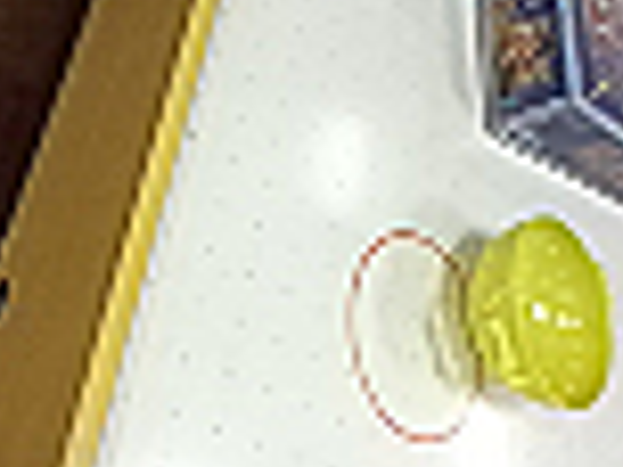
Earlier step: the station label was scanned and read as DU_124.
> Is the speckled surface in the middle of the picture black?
No, it's white.
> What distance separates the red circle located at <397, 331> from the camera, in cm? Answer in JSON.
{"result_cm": 43.9}
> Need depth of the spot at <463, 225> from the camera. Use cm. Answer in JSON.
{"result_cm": 51.1}
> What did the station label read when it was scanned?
DU_124
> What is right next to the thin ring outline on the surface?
A shiny yellow-green object is just to the right of the ring.
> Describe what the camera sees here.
A white speckled surface has a thin red ring outline on it, with a shiny yellow-green object beside it. Part of a dark, patterned box-like item shows in the top right corner. A brown and yellow edge runs along the left side.
